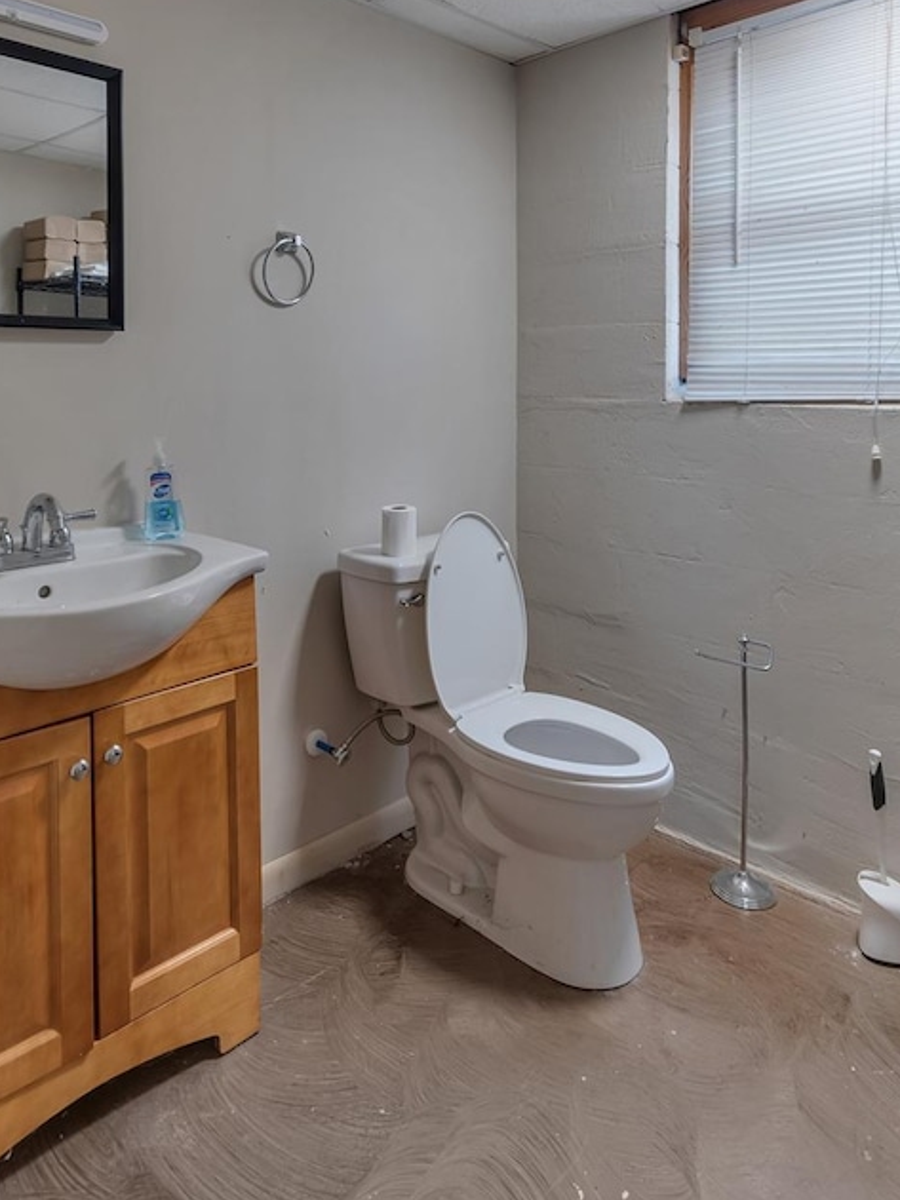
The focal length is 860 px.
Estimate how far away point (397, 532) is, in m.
2.156
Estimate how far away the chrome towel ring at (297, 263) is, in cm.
208.2
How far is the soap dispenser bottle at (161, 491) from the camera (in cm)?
182.9
